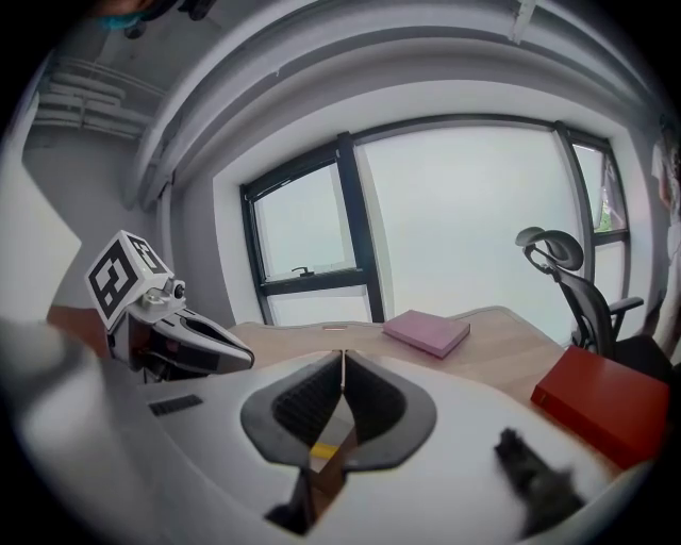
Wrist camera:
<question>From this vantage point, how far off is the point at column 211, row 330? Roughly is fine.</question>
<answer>Its depth is about 0.16m.</answer>
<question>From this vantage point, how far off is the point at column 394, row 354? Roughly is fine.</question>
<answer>Its depth is about 0.40m.</answer>
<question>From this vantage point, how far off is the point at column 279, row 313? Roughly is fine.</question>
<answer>Its depth is about 1.29m.</answer>
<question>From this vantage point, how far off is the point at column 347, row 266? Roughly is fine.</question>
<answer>Its depth is about 1.06m.</answer>
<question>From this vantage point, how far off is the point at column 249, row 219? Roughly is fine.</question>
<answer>Its depth is about 1.18m.</answer>
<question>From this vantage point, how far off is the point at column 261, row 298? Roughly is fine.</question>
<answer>Its depth is about 1.22m.</answer>
